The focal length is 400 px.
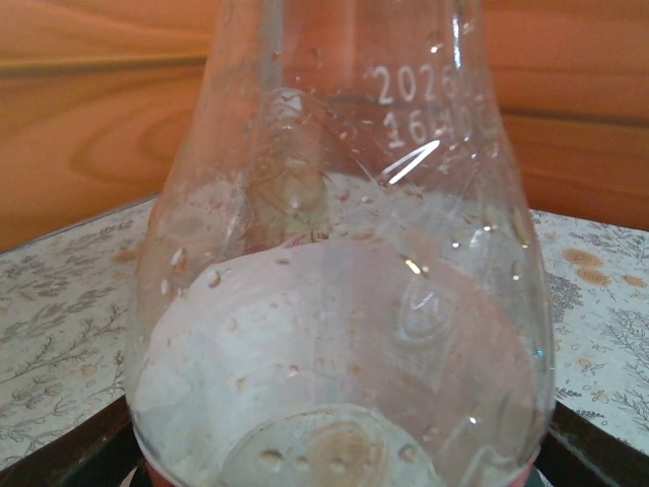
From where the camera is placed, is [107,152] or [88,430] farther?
[107,152]

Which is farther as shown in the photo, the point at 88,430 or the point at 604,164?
the point at 604,164

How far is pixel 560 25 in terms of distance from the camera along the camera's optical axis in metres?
0.500

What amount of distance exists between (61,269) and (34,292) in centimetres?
4.2

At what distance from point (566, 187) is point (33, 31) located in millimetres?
708

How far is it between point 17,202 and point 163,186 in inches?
7.57

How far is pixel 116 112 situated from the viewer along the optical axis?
55.2 cm

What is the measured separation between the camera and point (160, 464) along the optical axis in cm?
6.5

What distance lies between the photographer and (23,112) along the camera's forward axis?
45.8cm

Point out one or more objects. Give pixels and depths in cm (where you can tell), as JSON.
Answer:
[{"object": "wall", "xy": [90, 122], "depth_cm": 52.6}, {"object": "clear bottle", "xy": [340, 304]}]

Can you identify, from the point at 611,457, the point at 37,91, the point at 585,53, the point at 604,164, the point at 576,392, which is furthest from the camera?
the point at 604,164

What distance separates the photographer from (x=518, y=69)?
54.1cm

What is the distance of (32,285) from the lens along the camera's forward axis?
379 millimetres

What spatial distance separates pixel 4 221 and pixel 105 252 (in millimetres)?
148

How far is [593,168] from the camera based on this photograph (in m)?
0.544

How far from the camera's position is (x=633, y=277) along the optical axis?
1.325 feet

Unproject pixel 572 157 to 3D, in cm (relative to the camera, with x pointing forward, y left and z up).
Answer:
(55.1, -34.8, 11.9)

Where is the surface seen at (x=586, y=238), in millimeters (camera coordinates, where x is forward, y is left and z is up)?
(482, -321, 5)
